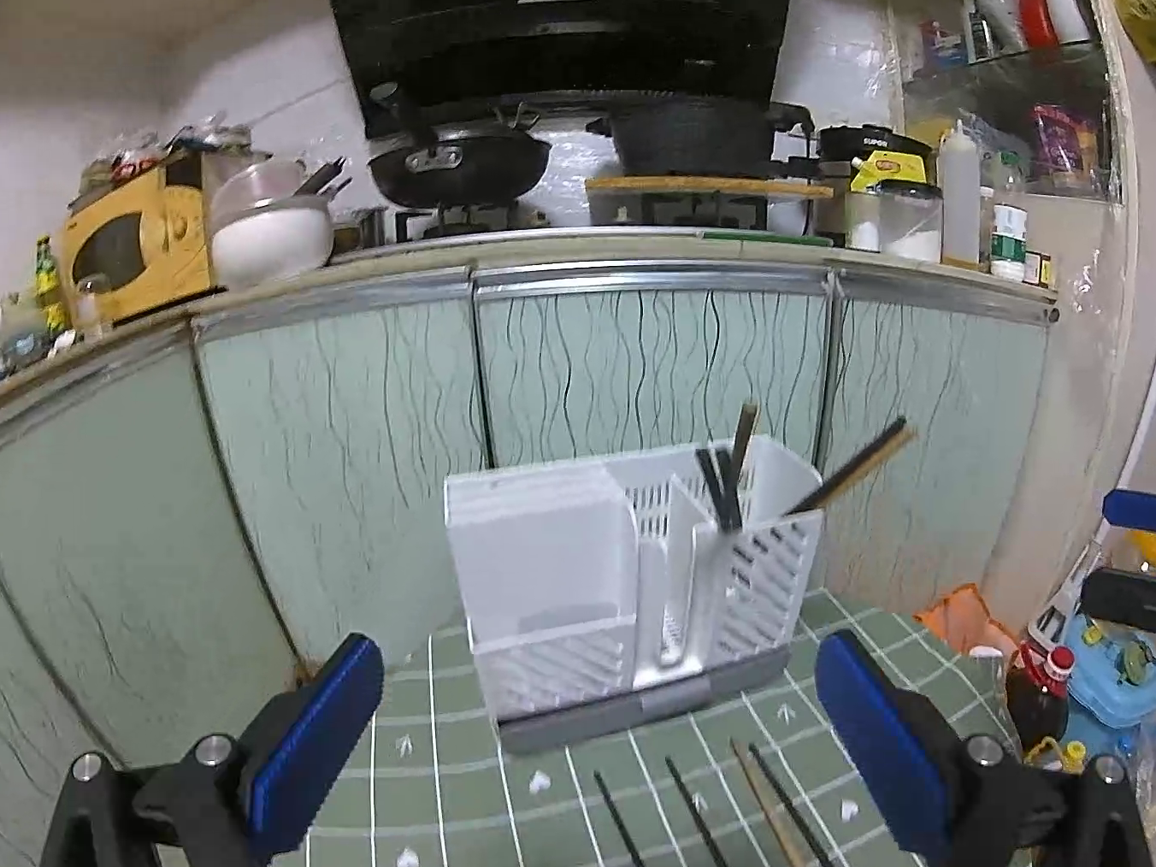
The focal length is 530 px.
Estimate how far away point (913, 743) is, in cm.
6.7
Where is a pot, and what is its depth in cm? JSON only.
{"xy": [670, 135], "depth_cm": 69.1}
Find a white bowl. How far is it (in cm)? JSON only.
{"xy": [286, 239], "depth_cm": 54.9}
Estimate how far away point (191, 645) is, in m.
0.581
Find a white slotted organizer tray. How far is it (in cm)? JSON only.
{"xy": [598, 571], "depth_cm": 31.7}
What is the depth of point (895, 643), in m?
0.422
